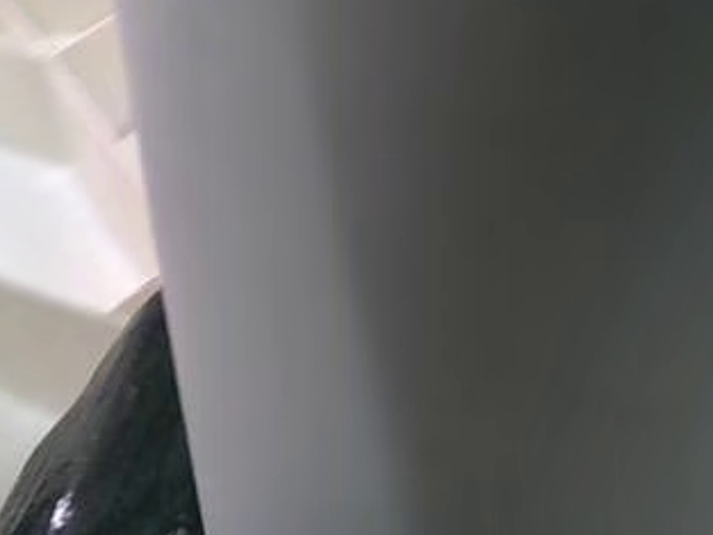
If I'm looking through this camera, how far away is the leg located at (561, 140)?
Its depth is about 4.5 centimeters.
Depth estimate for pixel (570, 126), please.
That's 4.4 centimeters.
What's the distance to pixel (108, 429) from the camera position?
6.3 centimeters or so.
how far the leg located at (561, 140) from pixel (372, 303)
Roughly 1.4 centimeters in a straight line.
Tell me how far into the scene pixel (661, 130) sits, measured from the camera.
The depth is 4.4 centimeters.
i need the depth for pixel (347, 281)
Looks like 5.2 centimeters.
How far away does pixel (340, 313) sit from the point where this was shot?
5.3 centimeters.
